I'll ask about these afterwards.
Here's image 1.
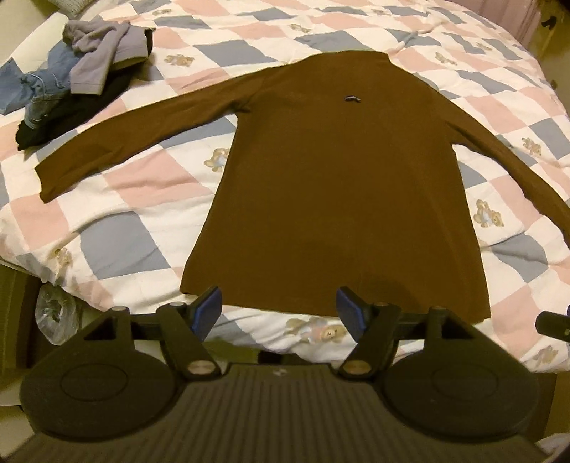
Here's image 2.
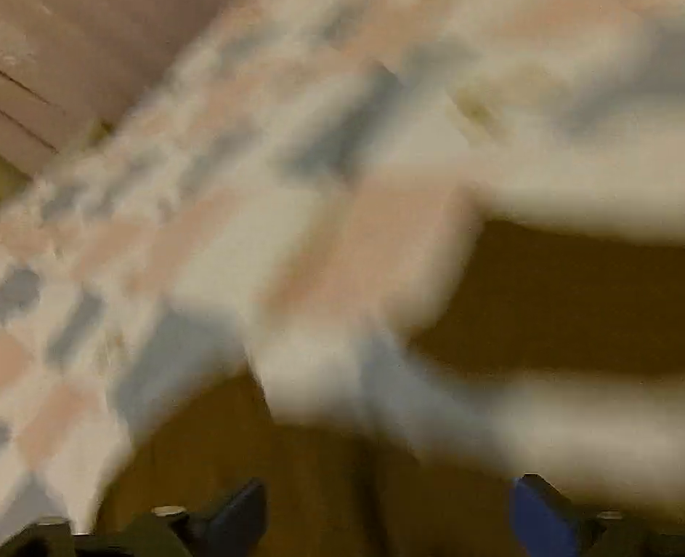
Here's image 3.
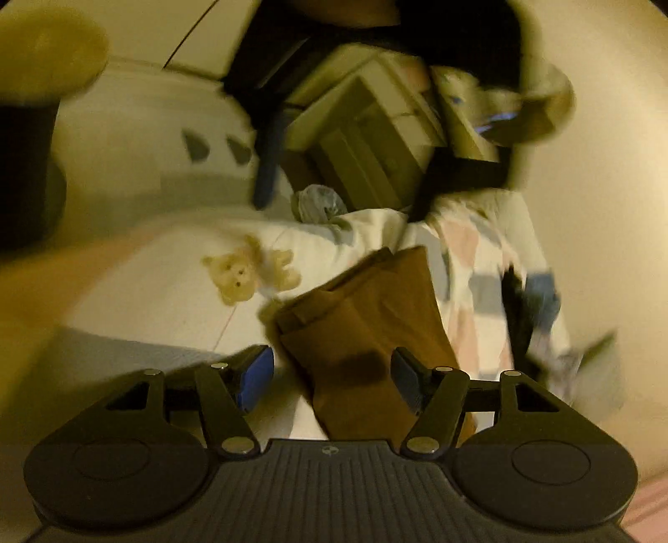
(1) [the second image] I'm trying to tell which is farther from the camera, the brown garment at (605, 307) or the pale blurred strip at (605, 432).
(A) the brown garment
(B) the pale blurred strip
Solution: (A)
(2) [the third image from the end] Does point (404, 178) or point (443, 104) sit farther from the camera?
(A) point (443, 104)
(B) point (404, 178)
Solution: (A)
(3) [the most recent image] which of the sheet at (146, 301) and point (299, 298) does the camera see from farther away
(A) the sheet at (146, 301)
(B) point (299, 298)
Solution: (B)
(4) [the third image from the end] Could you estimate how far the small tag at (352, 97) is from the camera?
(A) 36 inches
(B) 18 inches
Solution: (B)
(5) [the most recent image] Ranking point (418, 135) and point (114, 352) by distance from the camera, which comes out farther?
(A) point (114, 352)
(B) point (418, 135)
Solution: (B)
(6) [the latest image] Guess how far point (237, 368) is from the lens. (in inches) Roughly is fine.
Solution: 4 inches.
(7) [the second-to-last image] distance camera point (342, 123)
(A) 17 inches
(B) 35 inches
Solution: (A)
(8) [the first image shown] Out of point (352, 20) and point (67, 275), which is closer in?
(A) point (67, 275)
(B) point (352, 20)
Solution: (A)
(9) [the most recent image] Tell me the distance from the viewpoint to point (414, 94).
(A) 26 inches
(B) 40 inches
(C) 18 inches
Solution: (B)
